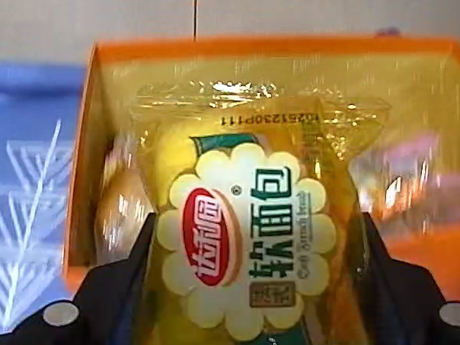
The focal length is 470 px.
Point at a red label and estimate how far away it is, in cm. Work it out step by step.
Location: (207, 218)
Edges: (205, 188), (208, 284)
Apparent span = sqrt((208 - 205)**2 + (284 - 188)**2) = 96 px
Actual span ~ 2.0 cm
Distance from the camera = focal length * actual span / apparent span = 470 * 2.0 / 96 = 9.8 cm
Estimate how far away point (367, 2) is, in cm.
52.6
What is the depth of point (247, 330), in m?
0.087
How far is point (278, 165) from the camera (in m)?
0.099
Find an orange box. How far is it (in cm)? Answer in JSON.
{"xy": [431, 84], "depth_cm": 45.3}
